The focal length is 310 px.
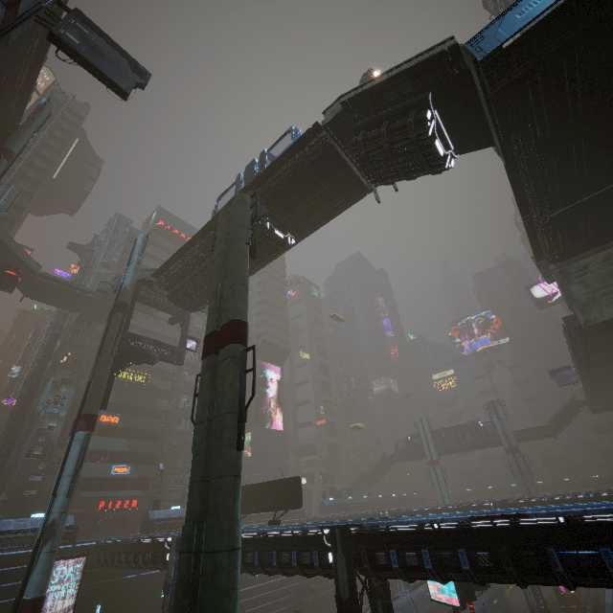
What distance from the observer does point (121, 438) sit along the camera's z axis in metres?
40.8

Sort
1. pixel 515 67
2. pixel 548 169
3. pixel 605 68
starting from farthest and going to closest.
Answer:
pixel 548 169, pixel 605 68, pixel 515 67

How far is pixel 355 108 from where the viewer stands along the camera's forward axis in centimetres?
1538

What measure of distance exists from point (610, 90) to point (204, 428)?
2095 cm

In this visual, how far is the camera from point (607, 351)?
29.4 m

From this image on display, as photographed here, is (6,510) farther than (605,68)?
Yes

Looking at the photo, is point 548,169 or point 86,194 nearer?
point 548,169

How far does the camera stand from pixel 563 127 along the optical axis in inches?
547

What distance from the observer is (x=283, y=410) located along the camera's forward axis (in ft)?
222

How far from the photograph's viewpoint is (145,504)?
138ft

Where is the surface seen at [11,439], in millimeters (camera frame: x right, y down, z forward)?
(-33513, 15094, 34875)

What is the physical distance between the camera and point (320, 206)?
20.1m

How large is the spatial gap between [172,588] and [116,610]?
14.2 m

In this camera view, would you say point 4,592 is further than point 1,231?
No

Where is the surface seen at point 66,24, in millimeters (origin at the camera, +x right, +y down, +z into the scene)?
(-10641, -12510, 13594)

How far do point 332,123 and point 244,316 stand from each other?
11.9 metres

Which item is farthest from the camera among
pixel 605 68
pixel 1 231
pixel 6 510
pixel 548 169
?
pixel 1 231

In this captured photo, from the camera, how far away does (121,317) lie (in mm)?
24328

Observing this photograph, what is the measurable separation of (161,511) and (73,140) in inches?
2715

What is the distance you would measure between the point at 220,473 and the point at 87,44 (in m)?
19.3

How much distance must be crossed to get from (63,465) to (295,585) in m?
35.9

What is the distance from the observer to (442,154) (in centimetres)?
1422

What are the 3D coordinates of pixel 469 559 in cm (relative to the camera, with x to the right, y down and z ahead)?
(563, 873, 1056)
